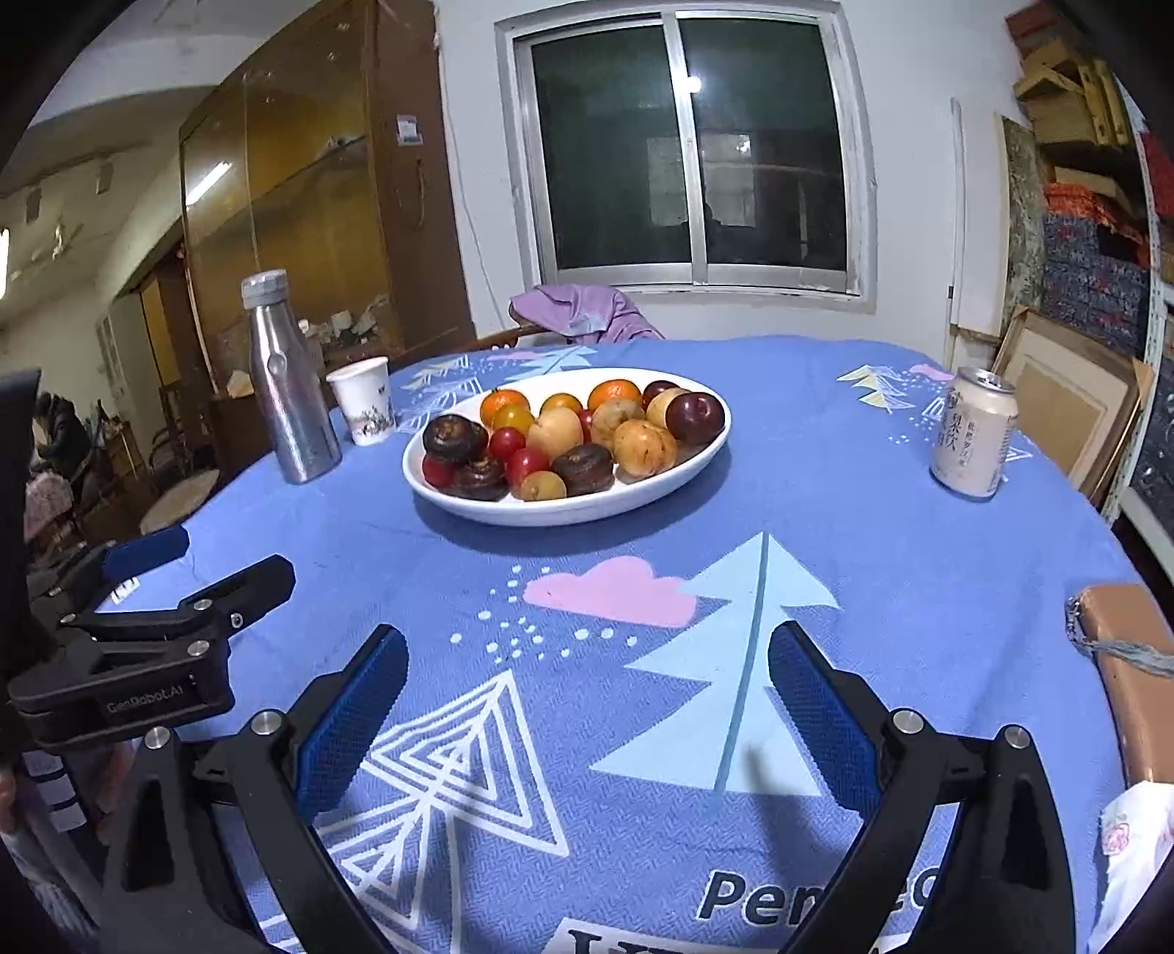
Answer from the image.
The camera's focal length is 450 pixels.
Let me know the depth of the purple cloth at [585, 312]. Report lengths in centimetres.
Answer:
115
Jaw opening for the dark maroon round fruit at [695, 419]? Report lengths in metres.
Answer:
0.04
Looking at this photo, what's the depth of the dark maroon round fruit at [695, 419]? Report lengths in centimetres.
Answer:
29
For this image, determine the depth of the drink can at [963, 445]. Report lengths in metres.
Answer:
0.25
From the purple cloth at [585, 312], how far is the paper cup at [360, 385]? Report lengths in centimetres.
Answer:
85
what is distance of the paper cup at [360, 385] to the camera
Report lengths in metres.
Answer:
0.42
